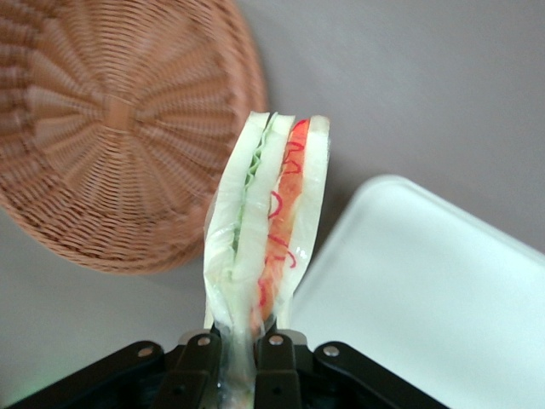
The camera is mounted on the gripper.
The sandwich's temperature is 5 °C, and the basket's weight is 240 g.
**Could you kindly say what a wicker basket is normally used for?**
Holding or serving items

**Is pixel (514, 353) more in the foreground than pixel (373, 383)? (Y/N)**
N.

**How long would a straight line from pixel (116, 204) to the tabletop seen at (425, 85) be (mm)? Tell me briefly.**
Close to 315 mm.

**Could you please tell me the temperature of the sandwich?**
5 °C

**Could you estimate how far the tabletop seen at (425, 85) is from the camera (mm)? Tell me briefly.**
276 mm or so.

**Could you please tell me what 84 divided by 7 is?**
12

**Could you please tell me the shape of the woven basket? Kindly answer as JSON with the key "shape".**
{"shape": "round"}

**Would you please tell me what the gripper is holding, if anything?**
A wrapped sandwich

